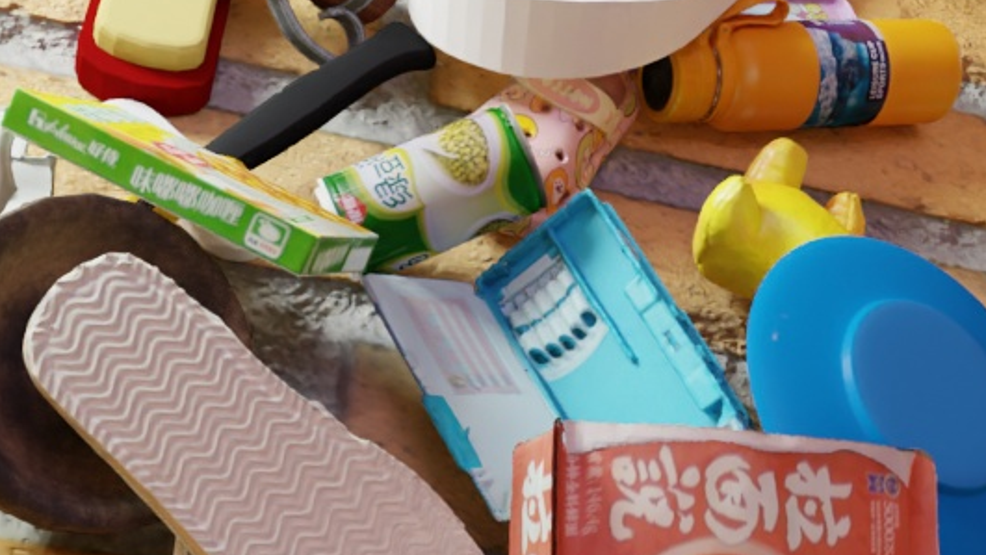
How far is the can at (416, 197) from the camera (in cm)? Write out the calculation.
Edges: (329, 212), (521, 131)
Real span: about 12.0 cm
Span in the image = sqrt((521 - 329)^2 + (212 - 131)^2) = 208 px
Focal length: about 1700 px
Depth = focal length * real span / span in the image = 1700 * 12.0 / 208 = 98.1 cm
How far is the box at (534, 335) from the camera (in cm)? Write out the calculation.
Edges: (422, 404), (679, 305)
Real span: about 15.2 cm
Span in the image = sqrt((679 - 422)^2 + (404 - 305)^2) = 275 px
Depth = focal length * real span / span in the image = 1700 * 15.2 / 275 = 94.0 cm
